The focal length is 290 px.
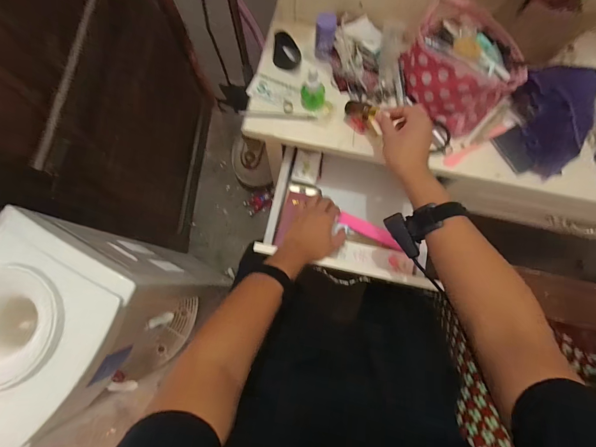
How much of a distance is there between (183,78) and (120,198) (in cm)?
51.9

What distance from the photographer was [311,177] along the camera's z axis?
62.5cm

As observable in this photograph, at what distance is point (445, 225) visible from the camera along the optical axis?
0.37 meters

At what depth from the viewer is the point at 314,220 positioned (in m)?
0.51

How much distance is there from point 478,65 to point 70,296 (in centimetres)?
70.6

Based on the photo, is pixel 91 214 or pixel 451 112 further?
pixel 91 214

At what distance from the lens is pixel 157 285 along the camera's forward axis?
0.58m

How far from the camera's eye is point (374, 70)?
530 millimetres

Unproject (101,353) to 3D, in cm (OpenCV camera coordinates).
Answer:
(-28.0, 18.6, 42.3)

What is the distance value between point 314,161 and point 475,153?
12.06 inches

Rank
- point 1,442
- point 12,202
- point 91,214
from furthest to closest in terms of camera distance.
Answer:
1. point 91,214
2. point 12,202
3. point 1,442

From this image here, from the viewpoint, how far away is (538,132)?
0.50 m

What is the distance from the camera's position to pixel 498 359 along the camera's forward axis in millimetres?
296

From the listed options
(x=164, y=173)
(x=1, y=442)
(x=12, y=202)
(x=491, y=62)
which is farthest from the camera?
(x=164, y=173)

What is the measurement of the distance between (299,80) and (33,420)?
2.164 ft

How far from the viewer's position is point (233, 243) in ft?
4.01

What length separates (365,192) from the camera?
0.65 metres

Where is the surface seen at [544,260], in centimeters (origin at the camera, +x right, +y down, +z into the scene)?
(105.6, 15.9, 122.8)

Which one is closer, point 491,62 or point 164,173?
point 491,62

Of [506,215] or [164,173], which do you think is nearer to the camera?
[506,215]

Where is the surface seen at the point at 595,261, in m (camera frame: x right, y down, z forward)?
(1.092, 0.141, 1.050)

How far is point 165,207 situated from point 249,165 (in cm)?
34.5

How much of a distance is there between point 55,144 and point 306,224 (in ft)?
1.74
